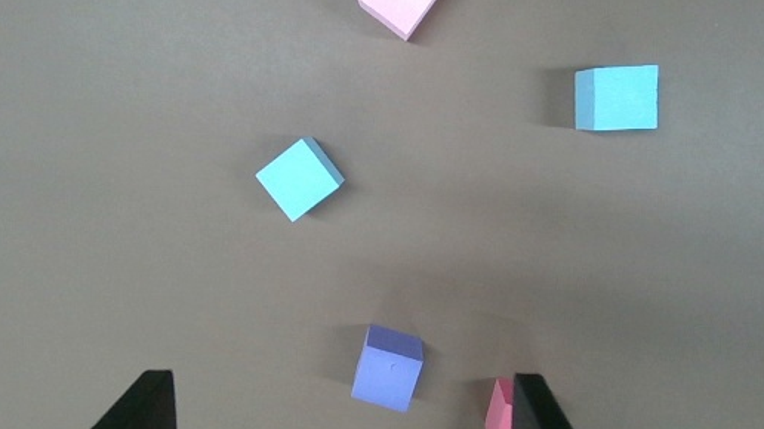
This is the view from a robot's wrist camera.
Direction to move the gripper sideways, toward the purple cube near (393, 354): right.
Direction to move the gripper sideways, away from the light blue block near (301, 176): right.
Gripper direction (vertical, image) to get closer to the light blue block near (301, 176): up.
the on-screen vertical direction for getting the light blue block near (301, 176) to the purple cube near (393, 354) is down
